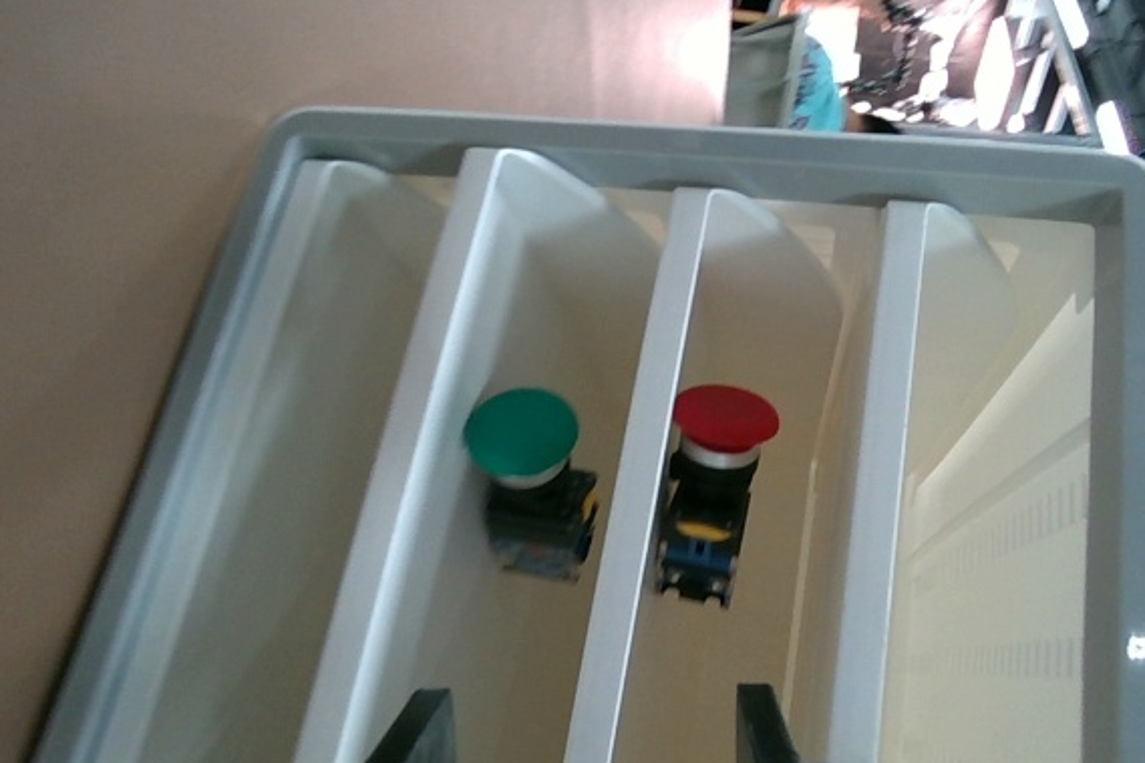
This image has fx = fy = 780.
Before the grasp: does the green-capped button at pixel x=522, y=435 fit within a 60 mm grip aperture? Yes.
